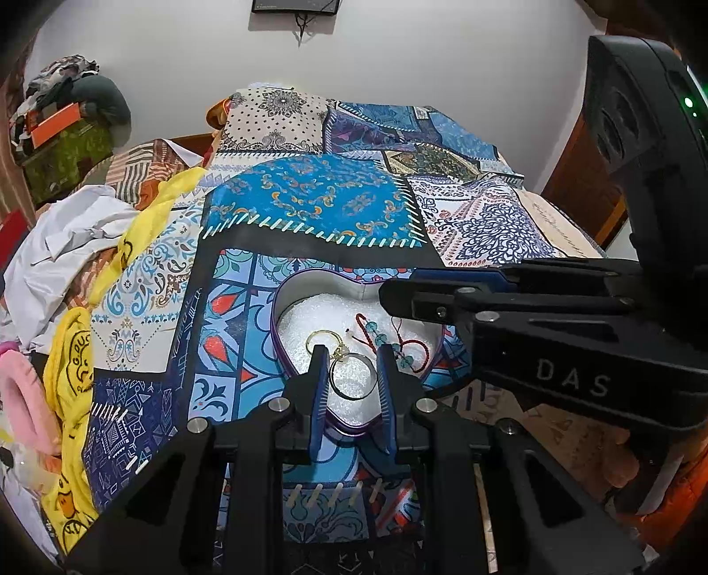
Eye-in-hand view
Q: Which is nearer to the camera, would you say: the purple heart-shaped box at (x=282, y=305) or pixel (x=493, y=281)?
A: pixel (x=493, y=281)
